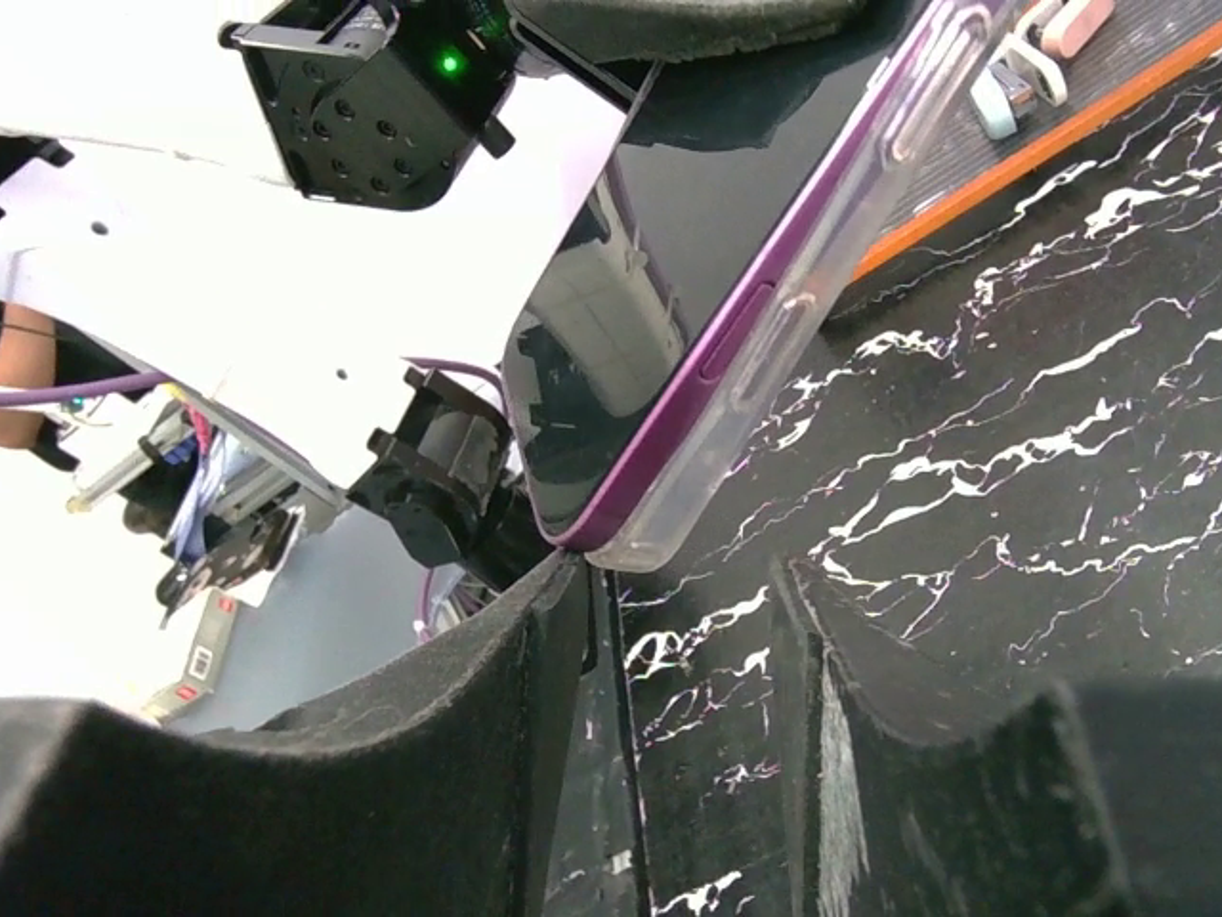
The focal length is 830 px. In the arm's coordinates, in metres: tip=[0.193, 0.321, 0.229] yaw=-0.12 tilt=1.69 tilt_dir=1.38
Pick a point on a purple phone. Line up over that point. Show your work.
Purple phone: at (758, 172)
Going straight down, the gripper lands at: (673, 564)
Gap right in the image ≈ 0.046 m
Gap up in the image ≈ 0.021 m
Image right, in the arm's axes = (cos(yaw), sin(yaw)) = (cos(-0.12), sin(-0.12)) = (0.993, -0.120)
Image up, in the arm's axes = (-sin(yaw), cos(yaw)) = (0.120, 0.993)
Move = gap right · image right + gap up · image up = 0.046 · (0.993, -0.120) + 0.021 · (0.120, 0.993) = (0.048, 0.015) m
New position = tip + move = (0.193, 0.321) + (0.048, 0.015) = (0.241, 0.336) m
Distance to move = √(0.048² + 0.015²) = 0.050 m
Lined up already (within 0.02 m)? 0.050 ≥ 0.02, so no
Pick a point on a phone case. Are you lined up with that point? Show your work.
Phone case: at (837, 214)
Going straight down, the gripper lands at: (673, 564)
Gap right in the image ≈ 0.054 m
Gap up in the image ≈ 0.004 m
Image right, in the arm's axes = (cos(yaw), sin(yaw)) = (cos(-0.12), sin(-0.12)) = (0.993, -0.120)
Image up, in the arm's axes = (-sin(yaw), cos(yaw)) = (0.120, 0.993)
Move = gap right · image right + gap up · image up = 0.054 · (0.993, -0.120) + 0.004 · (0.120, 0.993) = (0.054, -0.003) m
New position = tip + move = (0.193, 0.321) + (0.054, -0.003) = (0.247, 0.318) m
Distance to move = √(0.054² + (-0.003)²) = 0.054 m
Lined up (within 0.02 m)? 0.054 ≥ 0.02, so no
